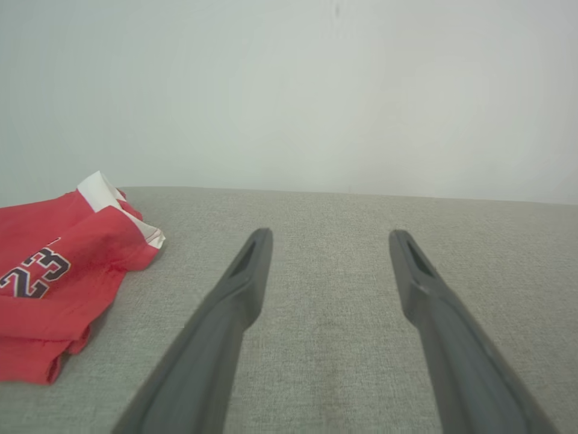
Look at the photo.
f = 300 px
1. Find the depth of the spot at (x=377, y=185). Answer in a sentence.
In this image, the depth of the spot at (x=377, y=185) is roughly 0.603 metres.
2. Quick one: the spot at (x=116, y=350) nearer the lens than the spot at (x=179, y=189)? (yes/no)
Yes.
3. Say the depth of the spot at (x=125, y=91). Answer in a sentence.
The image puts the spot at (x=125, y=91) at a depth of 0.542 metres.
